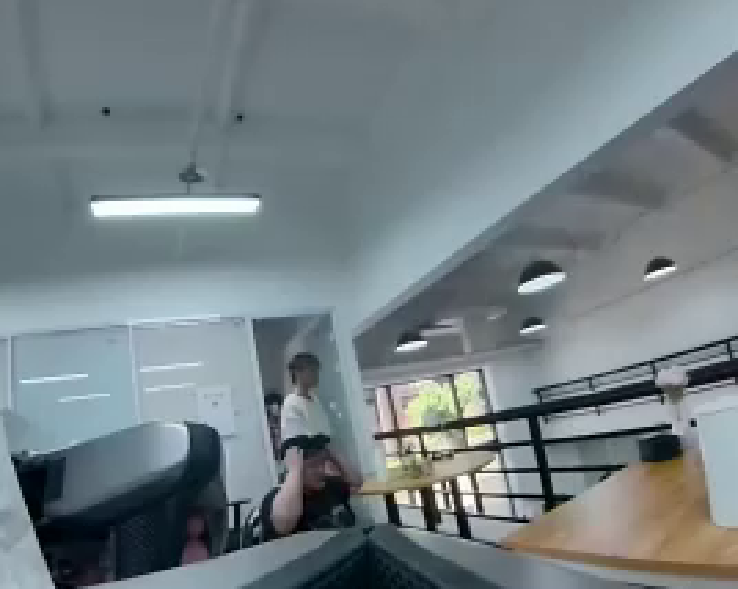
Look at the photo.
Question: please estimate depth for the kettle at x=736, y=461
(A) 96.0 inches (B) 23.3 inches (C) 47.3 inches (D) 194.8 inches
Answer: (B) 23.3 inches

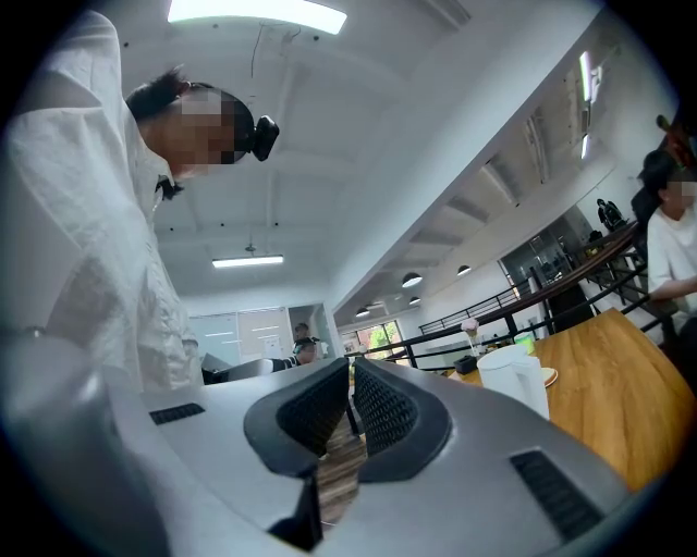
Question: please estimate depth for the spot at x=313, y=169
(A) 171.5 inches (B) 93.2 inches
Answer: (B) 93.2 inches

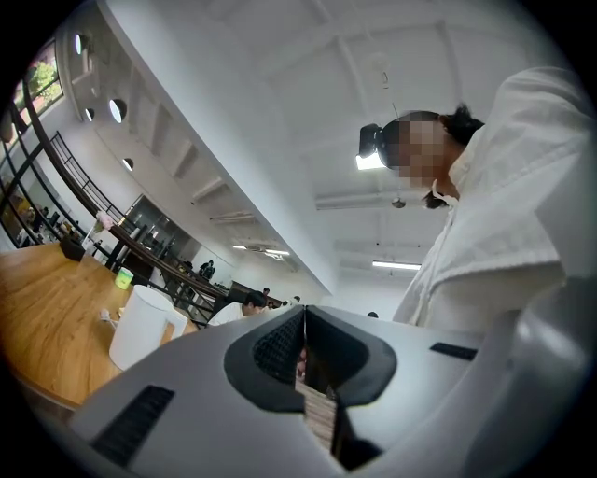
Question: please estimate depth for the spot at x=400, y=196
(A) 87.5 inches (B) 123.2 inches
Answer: (A) 87.5 inches

